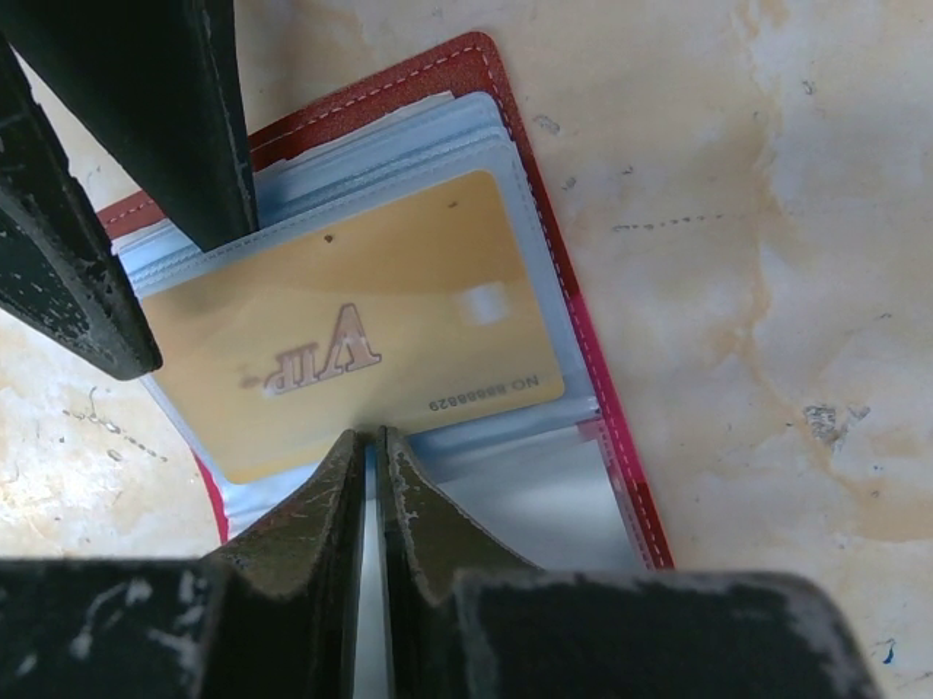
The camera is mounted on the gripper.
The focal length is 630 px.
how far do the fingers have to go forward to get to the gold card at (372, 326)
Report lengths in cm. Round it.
approx. 1 cm
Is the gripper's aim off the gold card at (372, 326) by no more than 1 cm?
nope
